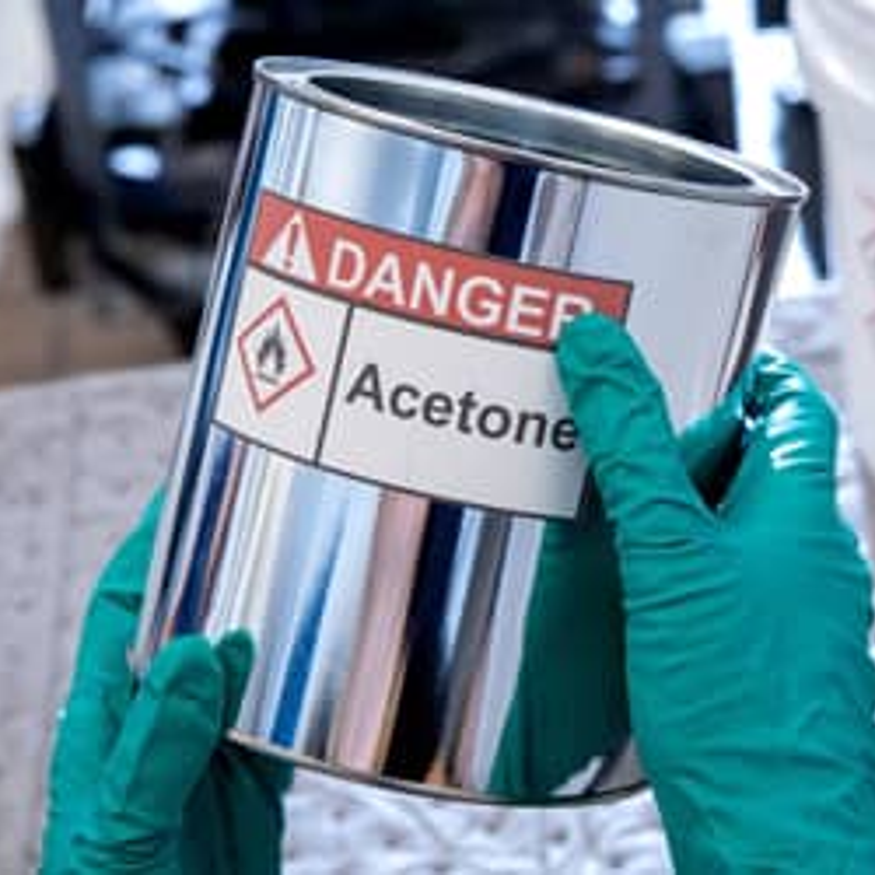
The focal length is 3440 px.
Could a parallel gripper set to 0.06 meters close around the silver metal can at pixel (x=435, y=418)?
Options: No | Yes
No

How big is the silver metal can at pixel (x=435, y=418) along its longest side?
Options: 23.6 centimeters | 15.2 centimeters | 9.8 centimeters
15.2 centimeters

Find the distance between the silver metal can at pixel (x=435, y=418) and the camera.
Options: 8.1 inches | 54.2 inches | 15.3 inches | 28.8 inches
28.8 inches

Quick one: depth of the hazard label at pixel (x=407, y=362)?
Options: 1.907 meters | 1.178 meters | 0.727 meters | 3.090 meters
0.727 meters

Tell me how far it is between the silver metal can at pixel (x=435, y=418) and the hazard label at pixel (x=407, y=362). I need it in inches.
0.5 inches

